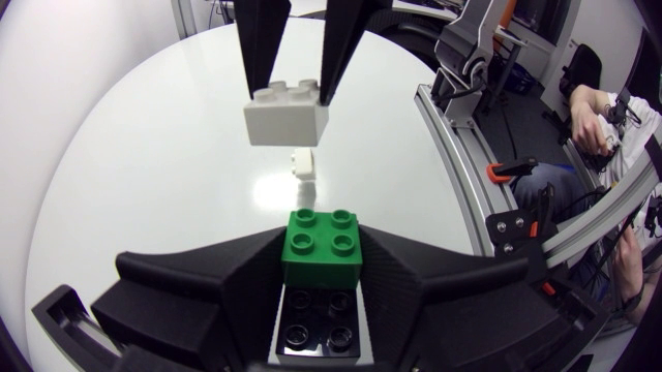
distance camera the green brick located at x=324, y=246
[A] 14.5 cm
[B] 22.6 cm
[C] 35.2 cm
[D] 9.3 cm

D

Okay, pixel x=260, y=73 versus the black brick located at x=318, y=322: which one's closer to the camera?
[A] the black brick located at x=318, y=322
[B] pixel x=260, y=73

A

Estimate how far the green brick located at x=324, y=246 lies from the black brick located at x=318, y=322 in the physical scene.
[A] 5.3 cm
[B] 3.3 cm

B

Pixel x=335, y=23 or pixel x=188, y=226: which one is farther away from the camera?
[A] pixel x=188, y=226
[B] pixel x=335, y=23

A

